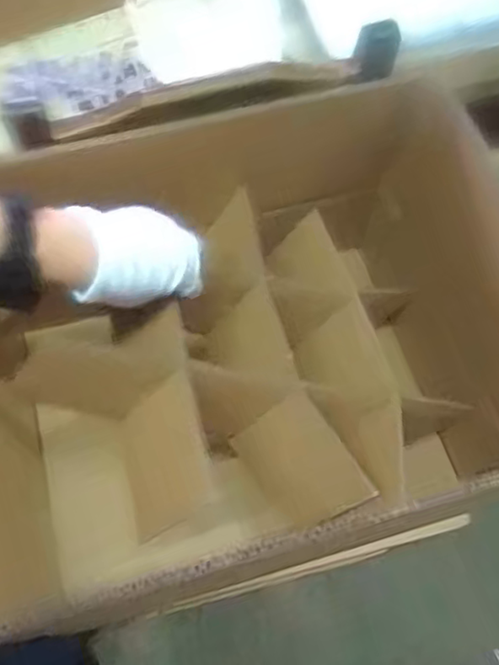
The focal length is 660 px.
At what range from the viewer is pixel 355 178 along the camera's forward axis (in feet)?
2.42

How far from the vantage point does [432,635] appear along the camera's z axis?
1.45 m

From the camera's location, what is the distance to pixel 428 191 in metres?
0.71

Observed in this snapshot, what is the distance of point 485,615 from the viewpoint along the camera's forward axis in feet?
4.73

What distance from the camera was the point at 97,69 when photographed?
2.261 ft

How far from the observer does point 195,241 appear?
54.8cm

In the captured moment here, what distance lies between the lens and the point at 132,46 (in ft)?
2.29

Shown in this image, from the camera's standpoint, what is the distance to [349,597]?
4.959 ft

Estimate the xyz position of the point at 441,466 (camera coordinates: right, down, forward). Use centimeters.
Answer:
(22.1, 15.1, 79.1)

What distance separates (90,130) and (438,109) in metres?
0.35

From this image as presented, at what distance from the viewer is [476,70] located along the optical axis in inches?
28.59

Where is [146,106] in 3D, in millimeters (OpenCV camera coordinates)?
(-90, -199, 550)

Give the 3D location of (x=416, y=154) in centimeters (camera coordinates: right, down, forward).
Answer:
(17.8, -19.4, 69.1)
